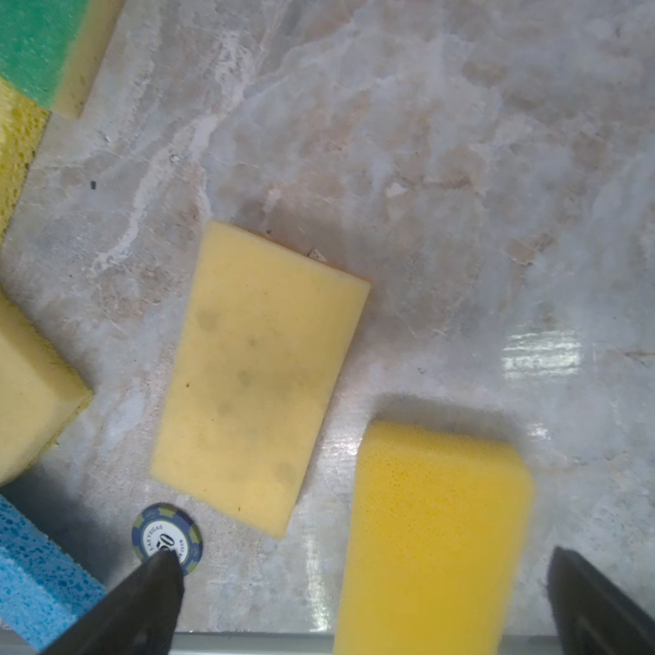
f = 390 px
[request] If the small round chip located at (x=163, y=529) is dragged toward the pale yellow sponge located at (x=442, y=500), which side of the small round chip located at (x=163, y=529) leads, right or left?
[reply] right
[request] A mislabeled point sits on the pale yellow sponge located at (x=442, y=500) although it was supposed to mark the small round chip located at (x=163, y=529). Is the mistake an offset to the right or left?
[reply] right
